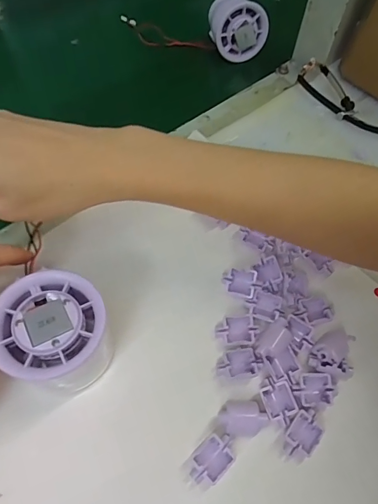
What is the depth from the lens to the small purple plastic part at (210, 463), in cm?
23.3
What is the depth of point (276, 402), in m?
0.243
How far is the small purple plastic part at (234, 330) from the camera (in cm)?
26.5
